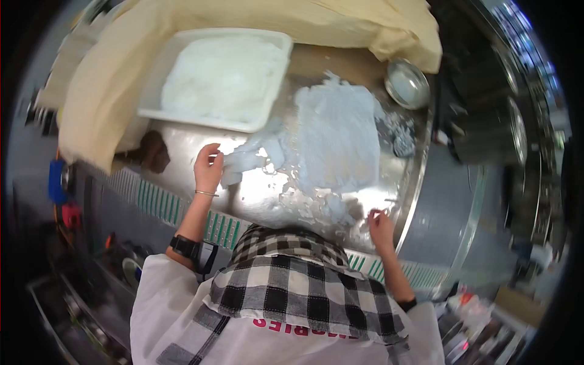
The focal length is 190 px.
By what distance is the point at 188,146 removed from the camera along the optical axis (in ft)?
1.562

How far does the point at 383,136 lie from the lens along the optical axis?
1.665 ft

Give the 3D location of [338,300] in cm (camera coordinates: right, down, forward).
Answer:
(5.4, 13.7, 18.2)

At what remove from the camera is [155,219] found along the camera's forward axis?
114.4cm

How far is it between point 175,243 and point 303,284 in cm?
26.0

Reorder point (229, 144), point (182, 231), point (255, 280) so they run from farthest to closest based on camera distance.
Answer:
point (229, 144) > point (182, 231) > point (255, 280)

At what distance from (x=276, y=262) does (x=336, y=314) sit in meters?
0.100

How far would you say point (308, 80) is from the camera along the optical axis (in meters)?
0.517

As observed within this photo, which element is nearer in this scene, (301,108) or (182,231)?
(182,231)

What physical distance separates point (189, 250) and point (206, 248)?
1.48 inches

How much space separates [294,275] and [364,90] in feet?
1.755

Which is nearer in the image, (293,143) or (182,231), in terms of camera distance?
(182,231)

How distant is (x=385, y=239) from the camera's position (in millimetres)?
372

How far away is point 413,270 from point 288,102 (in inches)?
67.52

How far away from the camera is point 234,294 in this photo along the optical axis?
16.9cm

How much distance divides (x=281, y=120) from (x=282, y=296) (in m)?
0.434

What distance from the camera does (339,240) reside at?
0.515 m

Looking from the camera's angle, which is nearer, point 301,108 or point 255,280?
point 255,280

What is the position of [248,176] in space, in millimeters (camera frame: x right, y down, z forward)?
(-119, -19, 499)

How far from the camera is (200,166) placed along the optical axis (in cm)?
35.5

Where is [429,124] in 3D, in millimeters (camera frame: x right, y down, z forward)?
(442, -189, 459)

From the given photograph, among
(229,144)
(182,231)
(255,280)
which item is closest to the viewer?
(255,280)

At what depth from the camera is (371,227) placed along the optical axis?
1.367 feet
